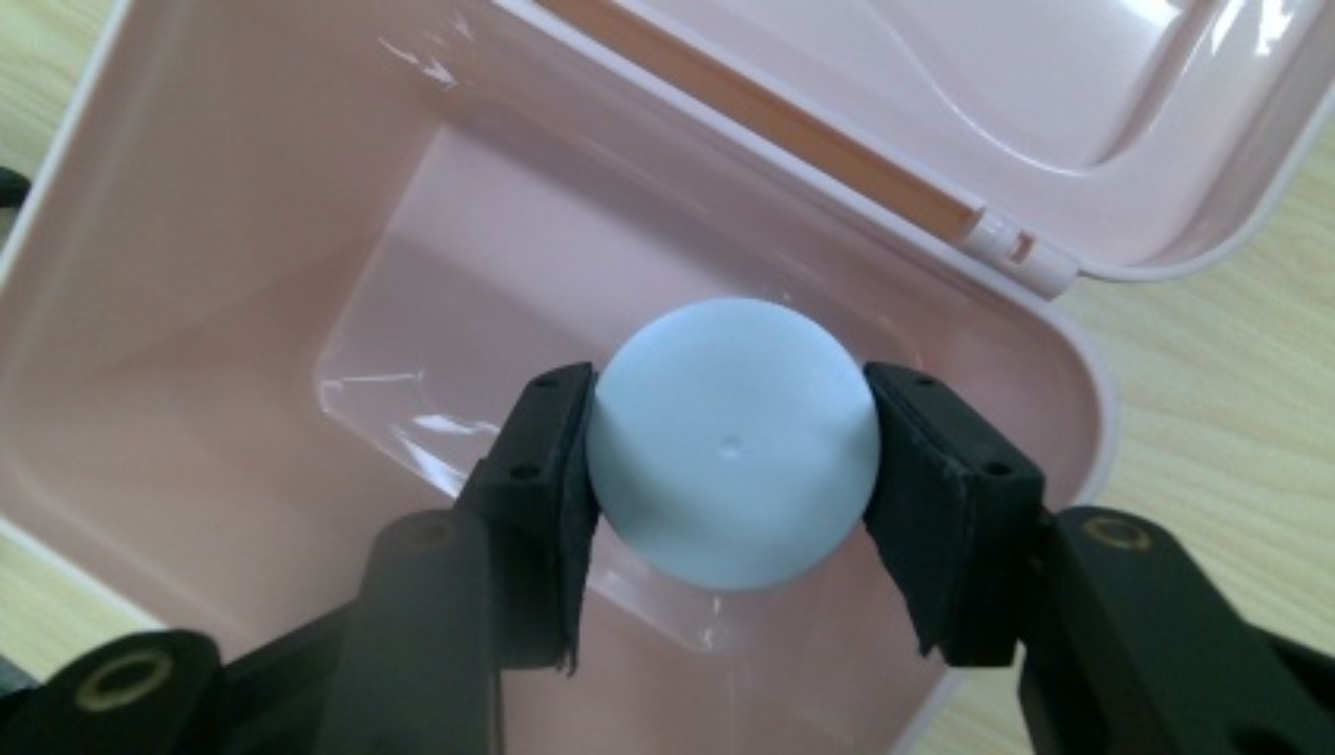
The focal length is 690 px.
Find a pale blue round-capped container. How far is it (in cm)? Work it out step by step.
Pixel: (732, 464)
Opposite edges: (629, 547), (836, 340)
Size in the image = sqrt((836 - 629)^2 + (547 - 340)^2) = 293 px
True size: about 3.9 cm
Distance from the camera = focal length * true size / size in the image = 690 * 3.9 / 293 = 9.2 cm
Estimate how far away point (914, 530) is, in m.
0.083
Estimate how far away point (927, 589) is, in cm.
7.9
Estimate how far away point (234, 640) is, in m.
0.157
